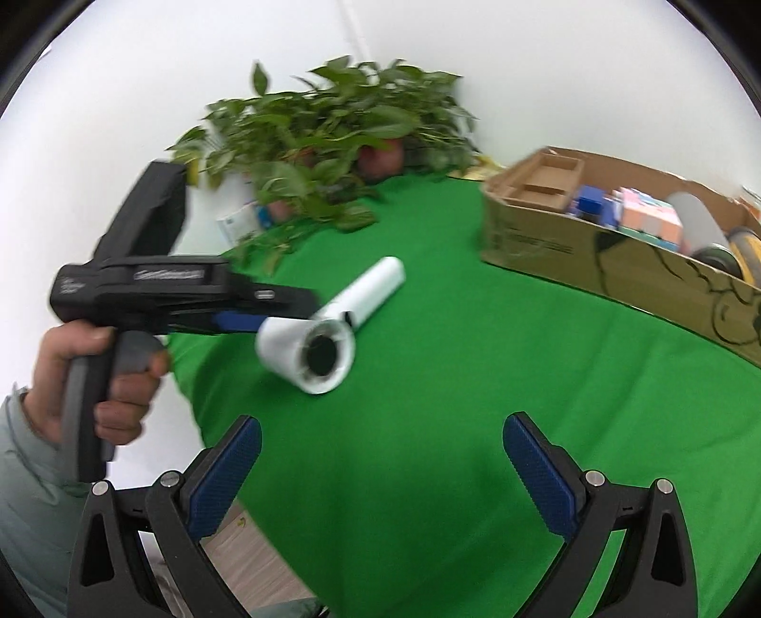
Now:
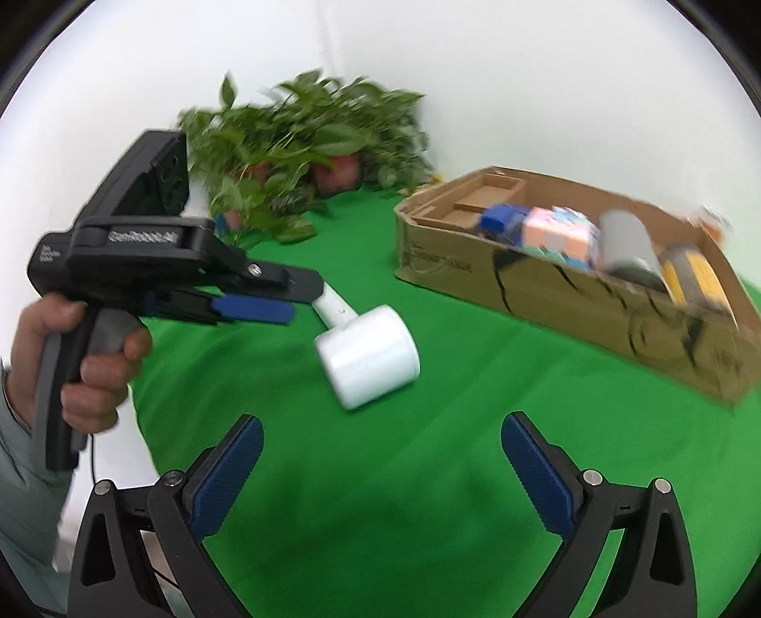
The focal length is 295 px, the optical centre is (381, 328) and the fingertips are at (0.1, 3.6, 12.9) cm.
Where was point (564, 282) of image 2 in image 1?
[660, 265]
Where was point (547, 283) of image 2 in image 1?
[644, 265]
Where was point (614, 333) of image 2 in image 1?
[699, 315]
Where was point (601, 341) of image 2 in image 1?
[686, 323]
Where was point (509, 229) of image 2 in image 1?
[607, 211]
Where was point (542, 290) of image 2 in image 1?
[640, 273]
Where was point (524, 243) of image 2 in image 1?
[623, 226]
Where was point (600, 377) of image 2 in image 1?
[694, 359]
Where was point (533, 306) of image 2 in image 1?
[629, 289]
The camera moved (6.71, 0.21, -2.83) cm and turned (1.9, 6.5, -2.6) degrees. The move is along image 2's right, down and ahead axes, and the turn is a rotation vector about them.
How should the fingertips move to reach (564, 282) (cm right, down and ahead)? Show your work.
In image 1: (660, 265)
Lens distortion: too large to triangulate
Estimated depth: about 22.9 cm
Right of the camera: about 16.8 cm
Down from the camera: about -4.3 cm
Offset = (right, down, depth) - fingertips = (16.8, -4.3, 22.9) - (0.1, 3.6, 12.9) = (16.7, -7.9, 10.0) cm
If I closed now, would that point be between the fingertips? no
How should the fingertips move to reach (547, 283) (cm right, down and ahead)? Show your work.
In image 1: (644, 265)
Lens distortion: too large to triangulate
Estimated depth: about 24.1 cm
Right of the camera: about 15.5 cm
Down from the camera: about -4.3 cm
Offset = (right, down, depth) - fingertips = (15.5, -4.3, 24.1) - (0.1, 3.6, 12.9) = (15.4, -7.9, 11.2) cm
If I closed now, would that point be between the fingertips? no
